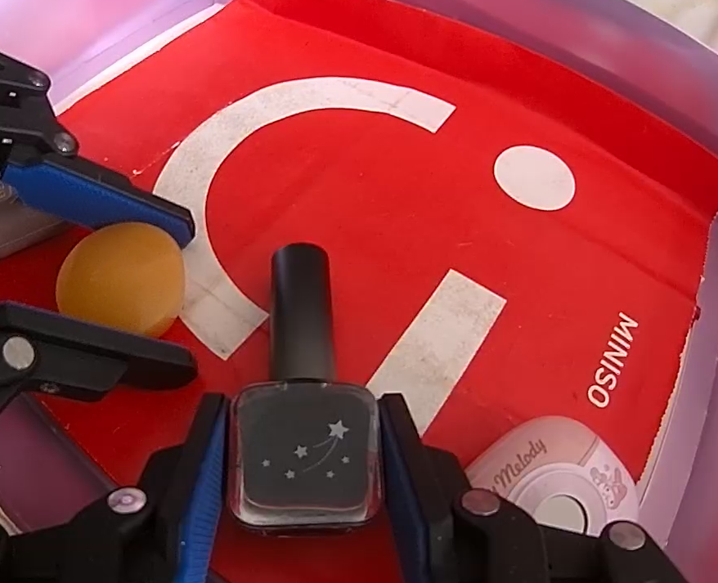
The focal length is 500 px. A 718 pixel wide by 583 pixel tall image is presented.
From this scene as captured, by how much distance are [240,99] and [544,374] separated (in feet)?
0.496

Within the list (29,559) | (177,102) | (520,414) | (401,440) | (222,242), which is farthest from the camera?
(177,102)

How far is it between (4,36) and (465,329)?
217mm

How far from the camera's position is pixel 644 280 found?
154mm

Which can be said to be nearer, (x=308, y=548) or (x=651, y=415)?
(x=308, y=548)

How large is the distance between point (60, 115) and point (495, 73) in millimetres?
185

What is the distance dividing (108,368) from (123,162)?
96mm

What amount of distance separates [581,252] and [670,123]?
0.070 meters

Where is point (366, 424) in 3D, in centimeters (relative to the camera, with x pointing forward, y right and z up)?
(10.6, 0.2, -2.9)

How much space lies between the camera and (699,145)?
0.155m

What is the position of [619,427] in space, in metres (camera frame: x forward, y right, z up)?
(0.129, 0.077, -0.039)

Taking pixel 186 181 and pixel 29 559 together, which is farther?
pixel 186 181

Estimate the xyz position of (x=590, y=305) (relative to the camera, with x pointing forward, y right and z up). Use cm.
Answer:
(14.9, 7.4, -0.5)

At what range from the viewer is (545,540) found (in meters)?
0.074

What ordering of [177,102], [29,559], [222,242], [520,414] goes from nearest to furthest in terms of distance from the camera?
1. [29,559]
2. [520,414]
3. [222,242]
4. [177,102]

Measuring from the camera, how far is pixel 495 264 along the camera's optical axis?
0.155 m

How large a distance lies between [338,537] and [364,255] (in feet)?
0.271

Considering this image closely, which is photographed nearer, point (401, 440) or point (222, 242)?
point (401, 440)

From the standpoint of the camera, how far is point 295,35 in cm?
21.2

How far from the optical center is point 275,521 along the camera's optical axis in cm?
9.4

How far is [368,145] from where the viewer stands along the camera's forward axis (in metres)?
0.178

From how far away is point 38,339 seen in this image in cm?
8.9

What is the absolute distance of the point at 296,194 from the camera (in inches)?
6.45
